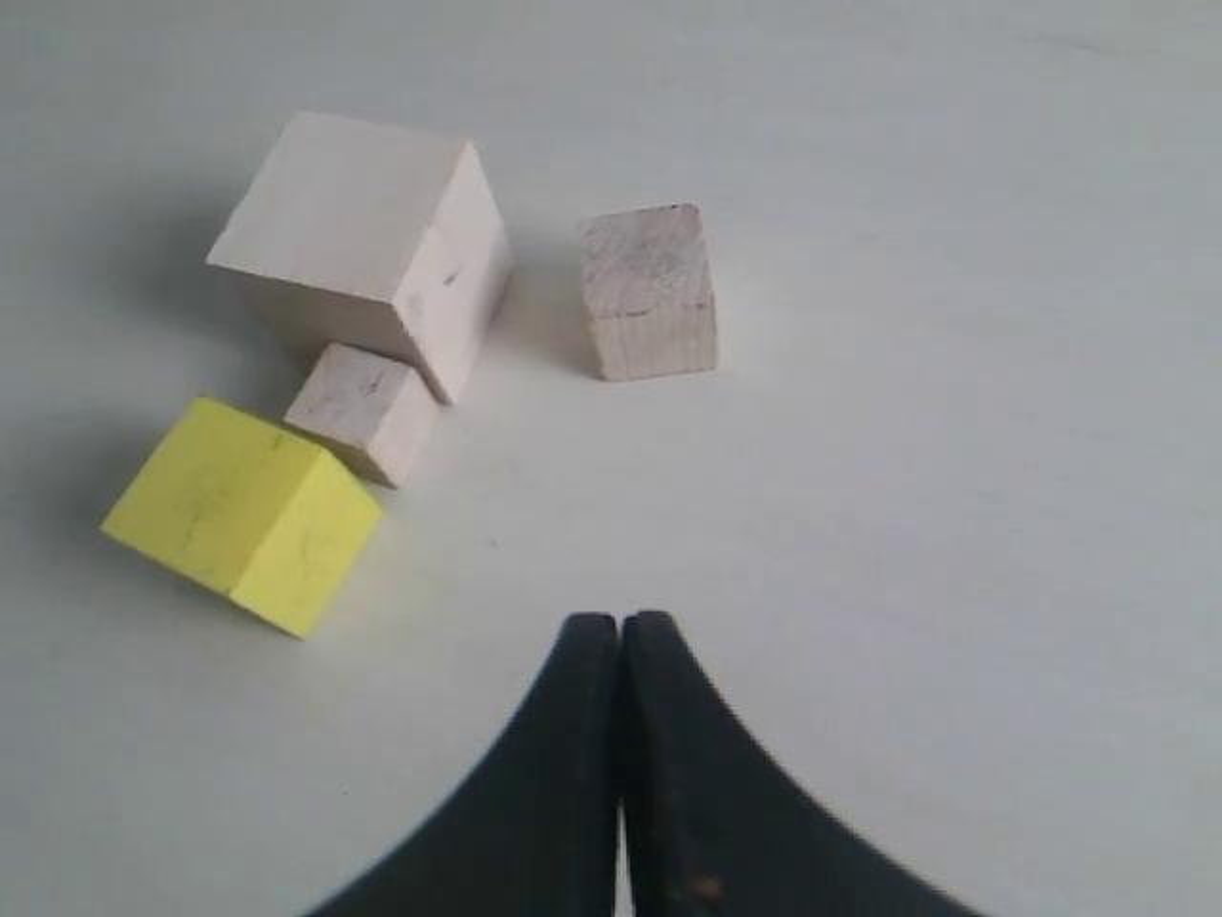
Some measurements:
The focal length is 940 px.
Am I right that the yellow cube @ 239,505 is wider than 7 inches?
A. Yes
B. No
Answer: B. No
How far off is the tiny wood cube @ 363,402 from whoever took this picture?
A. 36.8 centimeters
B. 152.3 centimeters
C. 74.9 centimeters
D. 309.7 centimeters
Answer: A. 36.8 centimeters
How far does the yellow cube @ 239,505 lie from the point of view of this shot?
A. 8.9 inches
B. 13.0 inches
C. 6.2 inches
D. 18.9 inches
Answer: B. 13.0 inches
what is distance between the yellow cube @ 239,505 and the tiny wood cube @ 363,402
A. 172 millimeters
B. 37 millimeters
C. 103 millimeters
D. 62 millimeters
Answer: D. 62 millimeters
